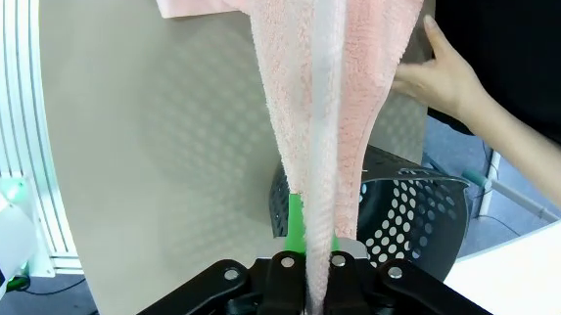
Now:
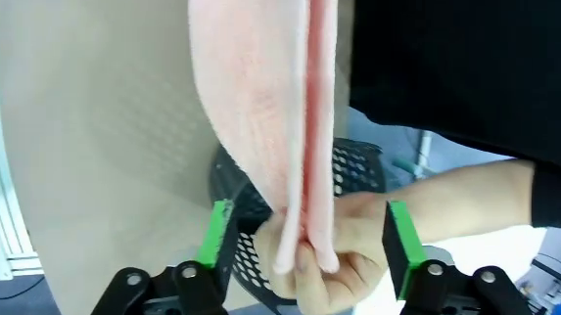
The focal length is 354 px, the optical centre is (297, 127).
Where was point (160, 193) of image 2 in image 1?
[214, 206]
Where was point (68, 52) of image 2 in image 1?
[117, 52]
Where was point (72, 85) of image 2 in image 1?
[122, 88]
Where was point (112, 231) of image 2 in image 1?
[160, 242]
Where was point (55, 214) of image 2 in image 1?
[99, 221]
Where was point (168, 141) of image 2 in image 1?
[226, 152]
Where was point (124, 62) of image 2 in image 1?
[179, 64]
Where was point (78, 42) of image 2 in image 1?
[128, 42]
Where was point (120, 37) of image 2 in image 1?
[175, 38]
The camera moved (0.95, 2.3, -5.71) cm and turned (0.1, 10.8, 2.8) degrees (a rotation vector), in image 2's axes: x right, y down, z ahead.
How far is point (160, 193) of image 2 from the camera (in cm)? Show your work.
Match in image 1: (214, 206)
Lens distortion: too large to triangulate
Depth by eye ≈ 54.7 cm
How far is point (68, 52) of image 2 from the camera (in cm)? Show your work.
Match in image 1: (117, 52)
Lens distortion: too large to triangulate
Depth by eye ≈ 43.0 cm
